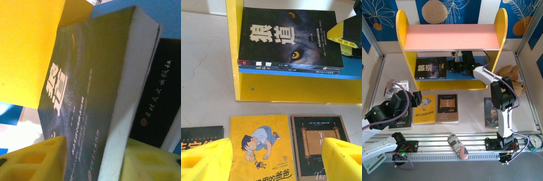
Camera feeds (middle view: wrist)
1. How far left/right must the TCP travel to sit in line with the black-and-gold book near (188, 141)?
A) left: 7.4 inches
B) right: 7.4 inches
A) left: 7.4 inches
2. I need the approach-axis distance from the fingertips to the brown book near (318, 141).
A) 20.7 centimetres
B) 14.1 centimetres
A) 20.7 centimetres
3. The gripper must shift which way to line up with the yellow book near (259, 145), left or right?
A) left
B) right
A) left
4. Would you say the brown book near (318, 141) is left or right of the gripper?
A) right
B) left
A) right
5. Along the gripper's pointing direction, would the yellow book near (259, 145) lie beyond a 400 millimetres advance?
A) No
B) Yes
A) No
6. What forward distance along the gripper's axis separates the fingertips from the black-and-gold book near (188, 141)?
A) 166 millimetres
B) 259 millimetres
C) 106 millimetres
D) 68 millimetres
A) 166 millimetres
